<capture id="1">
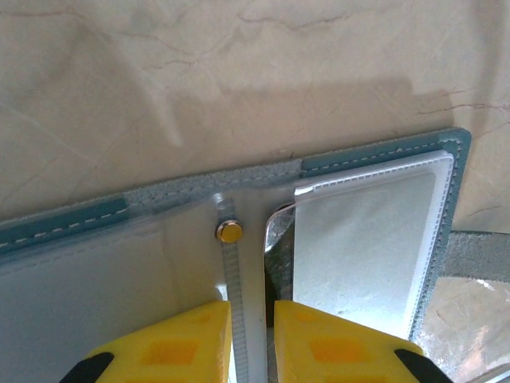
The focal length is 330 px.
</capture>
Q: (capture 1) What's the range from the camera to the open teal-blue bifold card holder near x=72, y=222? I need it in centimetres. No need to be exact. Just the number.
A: 7
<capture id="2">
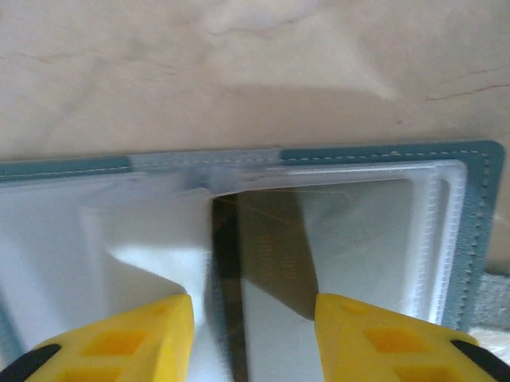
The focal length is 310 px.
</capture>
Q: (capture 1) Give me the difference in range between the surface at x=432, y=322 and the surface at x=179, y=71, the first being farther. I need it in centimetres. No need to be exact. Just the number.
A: 8
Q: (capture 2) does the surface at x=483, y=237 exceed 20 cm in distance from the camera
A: no
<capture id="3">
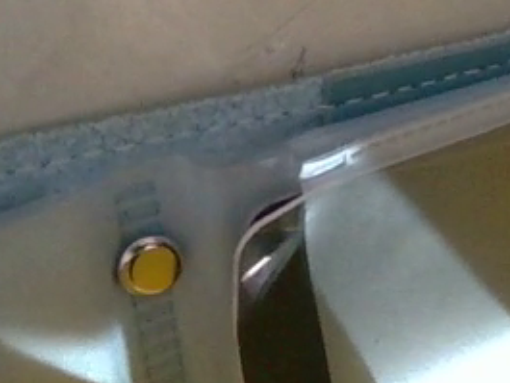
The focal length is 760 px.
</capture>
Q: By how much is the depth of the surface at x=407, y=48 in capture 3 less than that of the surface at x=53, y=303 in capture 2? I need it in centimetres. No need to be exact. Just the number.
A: 2
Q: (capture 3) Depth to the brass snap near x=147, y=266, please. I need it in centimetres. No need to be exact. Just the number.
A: 7
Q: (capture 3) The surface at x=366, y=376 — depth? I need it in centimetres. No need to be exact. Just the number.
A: 9
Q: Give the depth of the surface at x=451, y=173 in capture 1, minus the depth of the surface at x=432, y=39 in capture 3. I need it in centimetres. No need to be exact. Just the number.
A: 2
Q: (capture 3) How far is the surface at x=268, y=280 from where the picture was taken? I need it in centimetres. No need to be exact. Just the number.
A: 8
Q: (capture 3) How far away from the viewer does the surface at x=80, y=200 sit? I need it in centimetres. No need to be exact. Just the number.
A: 7
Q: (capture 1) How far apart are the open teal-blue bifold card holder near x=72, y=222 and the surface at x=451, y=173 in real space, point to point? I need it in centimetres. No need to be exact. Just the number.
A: 11
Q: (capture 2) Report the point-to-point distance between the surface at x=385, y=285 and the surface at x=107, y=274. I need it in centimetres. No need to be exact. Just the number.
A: 9
